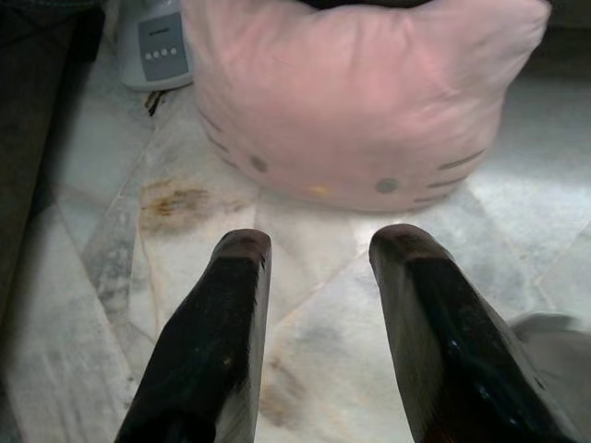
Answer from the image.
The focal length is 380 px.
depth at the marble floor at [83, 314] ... 743 mm
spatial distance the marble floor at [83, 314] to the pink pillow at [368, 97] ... 686 mm
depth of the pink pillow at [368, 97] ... 409 mm
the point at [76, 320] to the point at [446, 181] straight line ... 737 mm
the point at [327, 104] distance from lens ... 423 mm
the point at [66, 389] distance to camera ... 737 mm
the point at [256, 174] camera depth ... 592 mm
